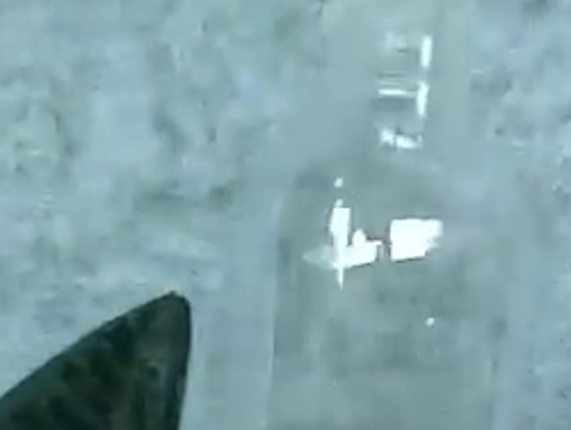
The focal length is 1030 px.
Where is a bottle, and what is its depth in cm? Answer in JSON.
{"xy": [393, 376], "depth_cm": 17.1}
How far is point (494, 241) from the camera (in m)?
0.16
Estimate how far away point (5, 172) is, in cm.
16.1
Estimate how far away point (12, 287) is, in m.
0.17
